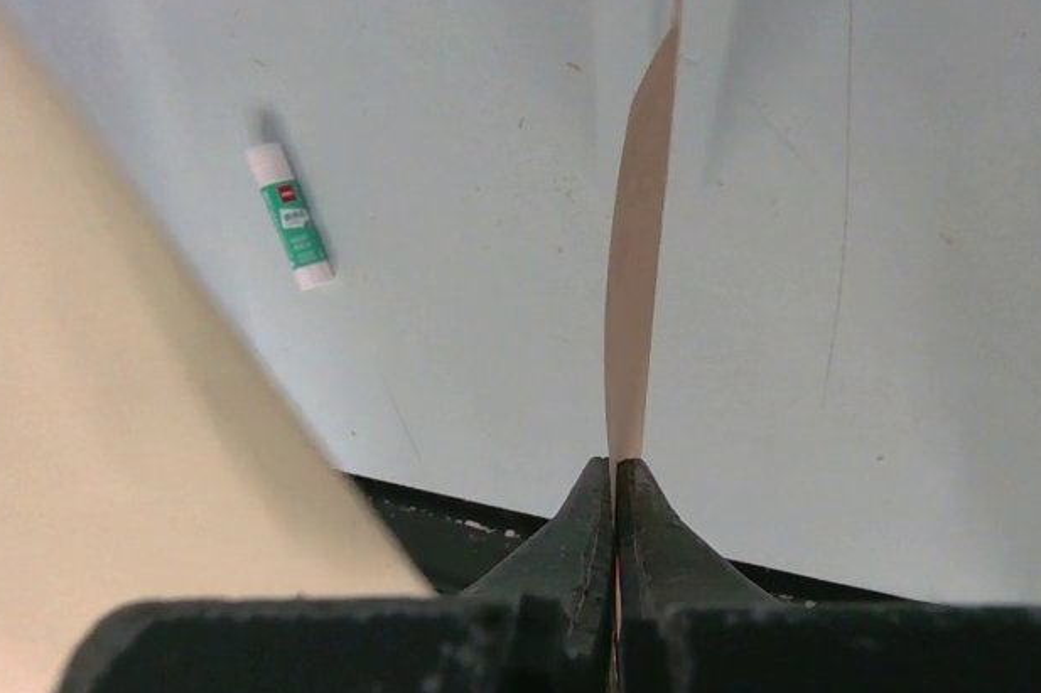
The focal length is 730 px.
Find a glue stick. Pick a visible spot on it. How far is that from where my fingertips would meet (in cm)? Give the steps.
Where the fingertips would meet: pixel (615, 473), depth ≈ 14.9 cm
Glue stick: pixel (267, 159), depth ≈ 39.7 cm
Forward = object depth - fingertip depth = 39.7 - 14.9 = 24.8 cm
Right of the fingertips ≈ -19.2 cm
Down from the fingertips ≈ -14.4 cm
Total distance = sqrt(forward^2 + right^2 + down^2) = sqrt(24.8^2 + (-19.2)^2 + (-14.4)^2) = 34.5 cm
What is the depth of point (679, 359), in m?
0.355
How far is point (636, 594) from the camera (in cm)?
8.1
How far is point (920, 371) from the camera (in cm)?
31.0
